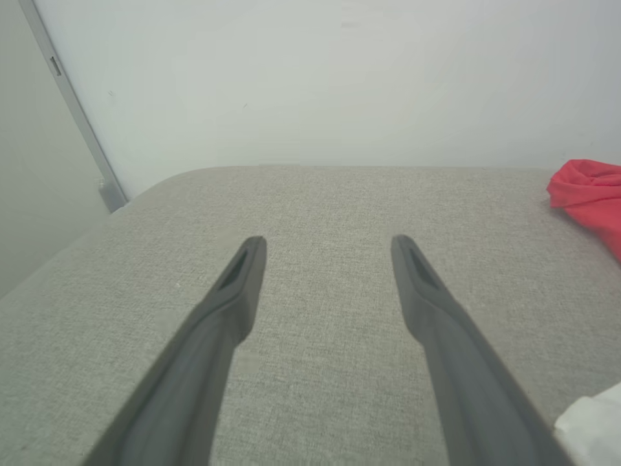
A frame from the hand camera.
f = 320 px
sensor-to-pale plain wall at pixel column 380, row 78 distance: 52.1 cm
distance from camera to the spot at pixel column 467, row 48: 45.8 cm
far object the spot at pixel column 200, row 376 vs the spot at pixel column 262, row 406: The spot at pixel column 262, row 406
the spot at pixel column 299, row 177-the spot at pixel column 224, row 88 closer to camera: The spot at pixel column 299, row 177
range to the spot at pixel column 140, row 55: 61.9 cm
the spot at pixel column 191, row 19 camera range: 55.1 cm
